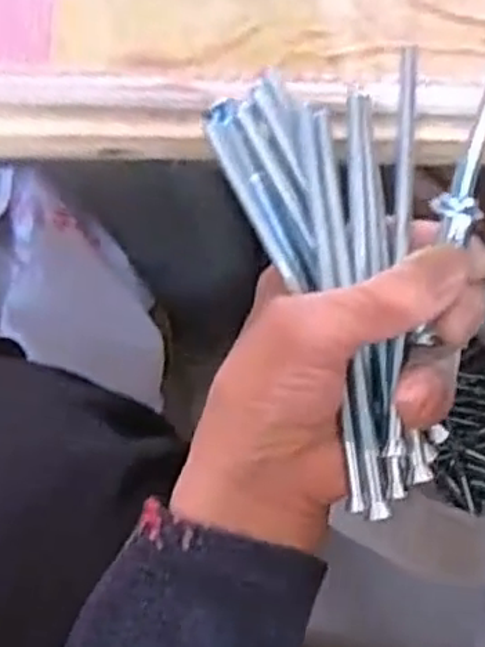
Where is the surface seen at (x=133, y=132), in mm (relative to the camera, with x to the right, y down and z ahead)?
(-42, -74, 360)

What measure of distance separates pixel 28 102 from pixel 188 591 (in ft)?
0.688

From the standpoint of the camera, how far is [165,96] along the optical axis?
36.3 centimetres

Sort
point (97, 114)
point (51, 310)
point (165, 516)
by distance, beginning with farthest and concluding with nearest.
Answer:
point (51, 310)
point (97, 114)
point (165, 516)

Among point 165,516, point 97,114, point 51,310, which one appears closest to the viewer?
point 165,516

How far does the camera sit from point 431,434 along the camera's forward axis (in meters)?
0.315

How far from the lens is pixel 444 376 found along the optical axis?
288 mm

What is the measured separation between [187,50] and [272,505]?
192 mm

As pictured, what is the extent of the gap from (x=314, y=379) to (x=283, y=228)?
0.195 feet

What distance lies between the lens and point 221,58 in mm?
364

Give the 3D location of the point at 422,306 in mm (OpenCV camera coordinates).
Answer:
(61, -5, 276)

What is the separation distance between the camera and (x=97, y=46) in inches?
14.68

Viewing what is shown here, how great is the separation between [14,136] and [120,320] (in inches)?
11.63

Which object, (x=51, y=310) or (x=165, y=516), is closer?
(x=165, y=516)

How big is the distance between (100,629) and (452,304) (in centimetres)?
18.2

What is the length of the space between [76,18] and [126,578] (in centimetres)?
23.0

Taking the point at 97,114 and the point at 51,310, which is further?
the point at 51,310

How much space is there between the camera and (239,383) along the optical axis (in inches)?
11.22

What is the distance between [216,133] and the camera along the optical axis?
11.73 inches

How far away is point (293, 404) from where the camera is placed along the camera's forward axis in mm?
282

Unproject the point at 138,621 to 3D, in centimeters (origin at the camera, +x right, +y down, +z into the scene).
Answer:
(-3.9, 11.1, 29.6)

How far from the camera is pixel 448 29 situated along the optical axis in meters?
0.352
